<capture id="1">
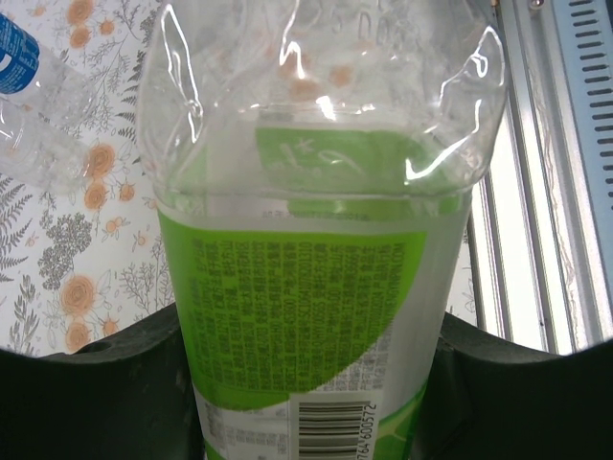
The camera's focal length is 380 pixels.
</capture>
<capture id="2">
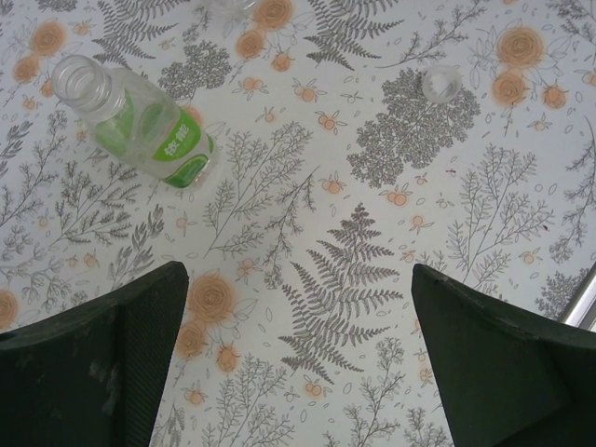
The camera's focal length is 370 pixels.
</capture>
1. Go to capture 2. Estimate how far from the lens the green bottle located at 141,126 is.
24.3 centimeters
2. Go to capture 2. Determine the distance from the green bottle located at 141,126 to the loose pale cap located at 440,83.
26.4 centimeters
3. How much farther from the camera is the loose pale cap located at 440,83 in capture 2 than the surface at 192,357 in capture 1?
26.0 centimeters
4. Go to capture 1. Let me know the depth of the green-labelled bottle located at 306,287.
5.6 centimeters
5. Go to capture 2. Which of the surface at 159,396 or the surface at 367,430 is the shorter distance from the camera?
the surface at 159,396
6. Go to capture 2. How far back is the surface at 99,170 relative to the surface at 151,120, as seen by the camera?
12.4 centimeters
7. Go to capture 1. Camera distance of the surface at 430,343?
7.5 centimeters
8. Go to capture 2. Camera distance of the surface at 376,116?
34.0 centimeters
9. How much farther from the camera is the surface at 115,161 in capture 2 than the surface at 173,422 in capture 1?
29.0 centimeters
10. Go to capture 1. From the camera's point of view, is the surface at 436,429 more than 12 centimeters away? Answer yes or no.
no
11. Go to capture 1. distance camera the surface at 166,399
7.4 centimeters
